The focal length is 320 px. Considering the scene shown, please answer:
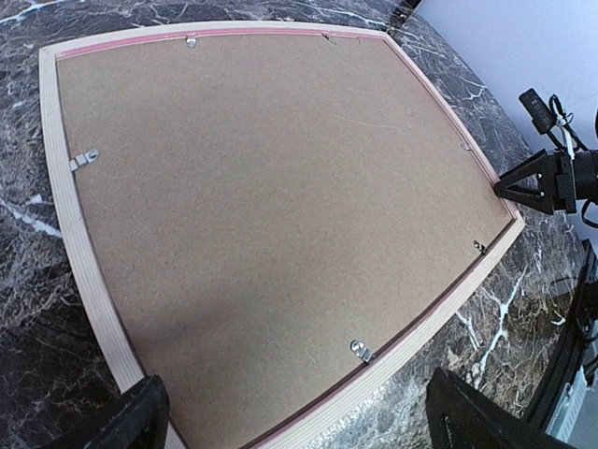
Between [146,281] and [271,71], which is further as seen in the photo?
[271,71]

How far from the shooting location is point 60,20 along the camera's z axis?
0.218 m

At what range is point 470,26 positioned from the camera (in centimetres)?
57.9

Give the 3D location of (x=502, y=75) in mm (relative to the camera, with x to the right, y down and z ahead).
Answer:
(484, -344, 568)

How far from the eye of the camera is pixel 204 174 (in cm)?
19.9

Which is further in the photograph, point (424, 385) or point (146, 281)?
point (424, 385)

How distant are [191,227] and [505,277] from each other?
32.6cm

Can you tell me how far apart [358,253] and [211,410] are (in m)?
0.137

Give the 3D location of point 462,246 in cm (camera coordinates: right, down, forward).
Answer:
(16.0, 1.9, 26.8)

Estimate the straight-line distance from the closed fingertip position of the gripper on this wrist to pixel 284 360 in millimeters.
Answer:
80

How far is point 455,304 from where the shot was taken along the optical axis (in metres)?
0.226

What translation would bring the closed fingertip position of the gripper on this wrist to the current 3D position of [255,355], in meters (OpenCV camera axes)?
(-0.022, 0.017, 0.072)

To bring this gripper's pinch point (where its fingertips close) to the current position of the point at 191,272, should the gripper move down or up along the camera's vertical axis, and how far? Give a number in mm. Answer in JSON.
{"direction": "up", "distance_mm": 28}

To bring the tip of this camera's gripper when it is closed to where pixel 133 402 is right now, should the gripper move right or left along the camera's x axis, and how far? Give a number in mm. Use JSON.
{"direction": "left", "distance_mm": 46}

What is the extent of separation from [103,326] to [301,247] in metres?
0.126

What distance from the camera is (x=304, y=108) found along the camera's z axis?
10.29 inches

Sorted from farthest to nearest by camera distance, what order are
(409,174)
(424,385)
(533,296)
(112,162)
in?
(533,296) > (409,174) > (424,385) > (112,162)

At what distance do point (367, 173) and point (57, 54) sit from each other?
10.85 inches

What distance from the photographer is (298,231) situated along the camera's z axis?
207 mm

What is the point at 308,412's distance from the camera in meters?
0.157

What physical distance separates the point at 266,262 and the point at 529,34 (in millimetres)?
747

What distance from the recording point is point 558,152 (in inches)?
10.50

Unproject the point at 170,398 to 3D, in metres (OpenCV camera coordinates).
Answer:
(-0.061, 0.087, 0.138)

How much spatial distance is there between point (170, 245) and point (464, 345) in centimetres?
24.7

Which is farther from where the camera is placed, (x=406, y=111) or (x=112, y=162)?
(x=406, y=111)

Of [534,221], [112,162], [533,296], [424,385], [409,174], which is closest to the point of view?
[112,162]

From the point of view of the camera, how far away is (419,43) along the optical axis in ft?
1.601
